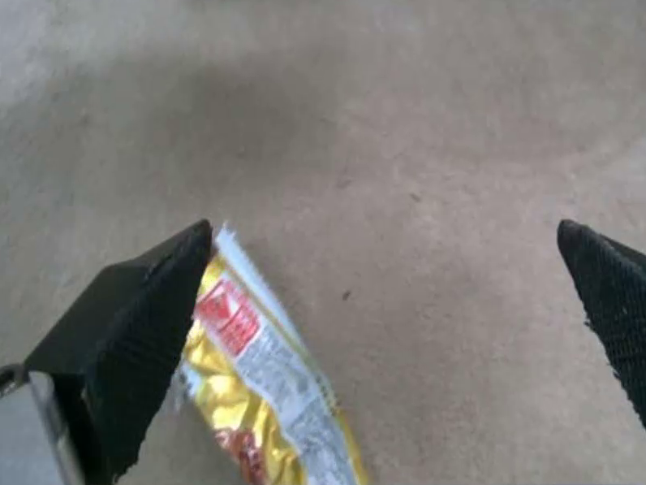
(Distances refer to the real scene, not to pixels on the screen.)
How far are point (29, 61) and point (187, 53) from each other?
6.38 inches

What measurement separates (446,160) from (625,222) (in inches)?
5.78

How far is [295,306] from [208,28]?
253 millimetres

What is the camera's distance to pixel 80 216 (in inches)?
12.90

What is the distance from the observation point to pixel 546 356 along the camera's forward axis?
26.4 centimetres

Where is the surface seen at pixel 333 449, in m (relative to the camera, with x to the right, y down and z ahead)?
(0.006, 0.090, 0.230)

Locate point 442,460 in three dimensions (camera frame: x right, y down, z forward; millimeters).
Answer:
(74, 101, 242)

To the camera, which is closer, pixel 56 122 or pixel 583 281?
pixel 583 281

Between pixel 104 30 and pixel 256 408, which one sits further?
pixel 104 30

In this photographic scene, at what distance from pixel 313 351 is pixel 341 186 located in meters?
0.11

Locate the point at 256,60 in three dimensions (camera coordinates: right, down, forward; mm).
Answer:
(-64, -131, 382)

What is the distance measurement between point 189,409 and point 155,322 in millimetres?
193

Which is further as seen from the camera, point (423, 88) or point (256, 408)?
point (423, 88)

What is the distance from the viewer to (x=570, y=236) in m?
0.11

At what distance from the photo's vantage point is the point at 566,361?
26.2cm

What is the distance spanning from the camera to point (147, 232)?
322 mm

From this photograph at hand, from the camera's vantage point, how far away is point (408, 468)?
24.0cm

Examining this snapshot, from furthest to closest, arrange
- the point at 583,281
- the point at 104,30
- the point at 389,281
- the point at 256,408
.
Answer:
the point at 104,30 > the point at 389,281 > the point at 256,408 > the point at 583,281

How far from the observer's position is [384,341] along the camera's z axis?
0.27 meters

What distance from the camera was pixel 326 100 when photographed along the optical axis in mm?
359

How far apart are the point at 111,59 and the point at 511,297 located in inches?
16.12

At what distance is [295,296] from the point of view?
0.29 m

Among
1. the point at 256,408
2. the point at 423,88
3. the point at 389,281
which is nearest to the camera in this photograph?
the point at 256,408
